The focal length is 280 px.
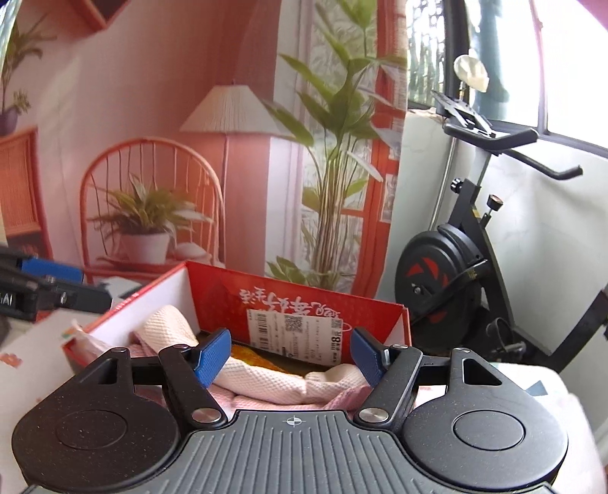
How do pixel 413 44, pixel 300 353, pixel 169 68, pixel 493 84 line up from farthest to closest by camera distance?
pixel 413 44 → pixel 493 84 → pixel 169 68 → pixel 300 353

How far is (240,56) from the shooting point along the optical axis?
0.545 meters

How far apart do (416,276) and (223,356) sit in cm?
107.6

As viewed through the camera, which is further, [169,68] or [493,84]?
[493,84]

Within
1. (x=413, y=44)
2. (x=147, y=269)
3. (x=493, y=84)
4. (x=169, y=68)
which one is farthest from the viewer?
(x=413, y=44)

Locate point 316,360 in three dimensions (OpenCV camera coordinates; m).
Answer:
(0.036, 0.128, 0.372)

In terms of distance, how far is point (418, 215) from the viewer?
1.199 metres

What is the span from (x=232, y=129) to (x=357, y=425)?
2.282 ft

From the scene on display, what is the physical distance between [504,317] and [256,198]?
0.796 meters

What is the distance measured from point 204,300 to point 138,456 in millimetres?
374

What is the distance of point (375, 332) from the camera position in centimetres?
33.6

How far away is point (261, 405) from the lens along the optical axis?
26.3 centimetres

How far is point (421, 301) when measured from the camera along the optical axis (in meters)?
1.016

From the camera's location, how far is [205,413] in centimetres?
5.8

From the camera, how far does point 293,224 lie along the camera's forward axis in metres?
0.767

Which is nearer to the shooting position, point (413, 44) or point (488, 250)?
point (488, 250)

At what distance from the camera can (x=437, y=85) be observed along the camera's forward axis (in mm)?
1177

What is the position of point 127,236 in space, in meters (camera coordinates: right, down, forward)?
(-0.437, -0.078, 0.674)

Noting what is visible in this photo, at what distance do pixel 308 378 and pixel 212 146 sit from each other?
1.880ft

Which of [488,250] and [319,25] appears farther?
[488,250]

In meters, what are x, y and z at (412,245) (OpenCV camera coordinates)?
(0.495, -0.083, 1.078)

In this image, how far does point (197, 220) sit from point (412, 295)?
85.4 centimetres

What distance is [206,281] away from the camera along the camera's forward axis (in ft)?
1.277
